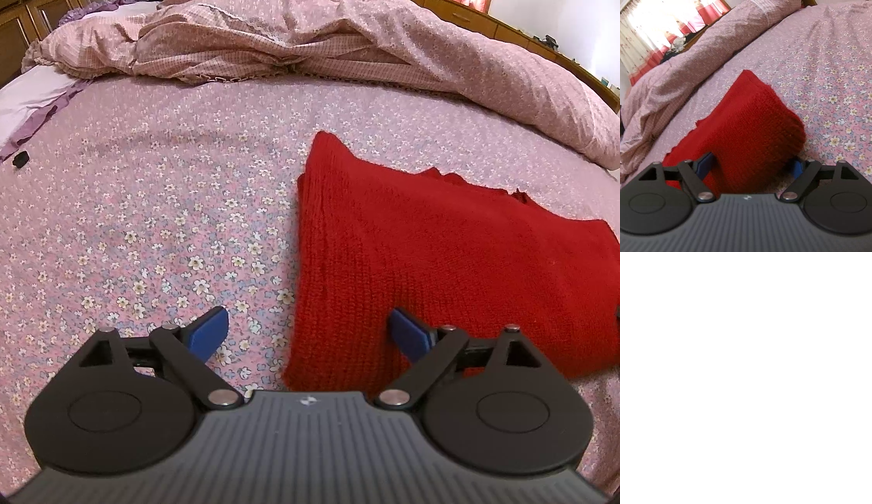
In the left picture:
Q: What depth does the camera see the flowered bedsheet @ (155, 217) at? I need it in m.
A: 0.231 metres.
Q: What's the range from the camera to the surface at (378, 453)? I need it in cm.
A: 4.3 centimetres.
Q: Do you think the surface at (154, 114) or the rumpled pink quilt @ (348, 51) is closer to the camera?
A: The surface at (154, 114).
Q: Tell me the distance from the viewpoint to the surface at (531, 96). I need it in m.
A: 0.429 metres.
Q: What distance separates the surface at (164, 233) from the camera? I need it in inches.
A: 8.7 inches.
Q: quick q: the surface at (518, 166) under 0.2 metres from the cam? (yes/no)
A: No.
